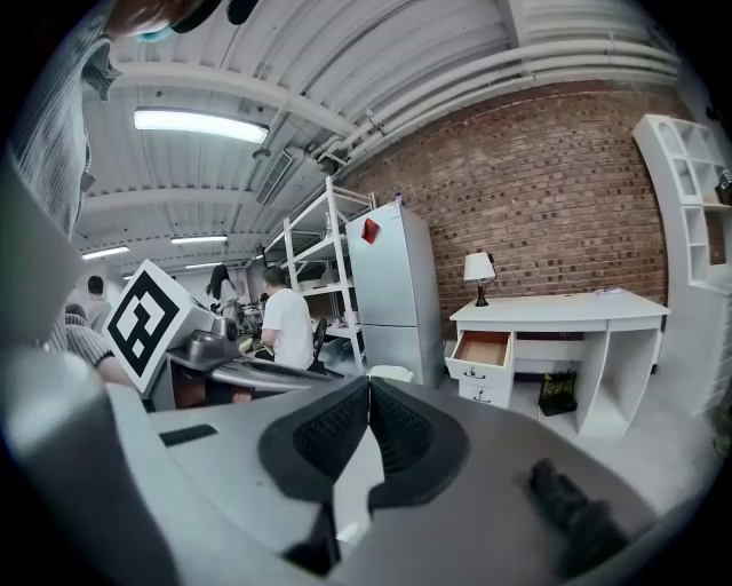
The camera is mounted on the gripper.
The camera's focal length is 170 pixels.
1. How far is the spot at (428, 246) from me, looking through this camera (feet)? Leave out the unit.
4.8
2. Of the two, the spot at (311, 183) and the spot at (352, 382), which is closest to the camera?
spot at (352, 382)
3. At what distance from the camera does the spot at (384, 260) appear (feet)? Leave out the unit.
4.0
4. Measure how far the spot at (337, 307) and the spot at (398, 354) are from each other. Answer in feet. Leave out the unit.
5.4
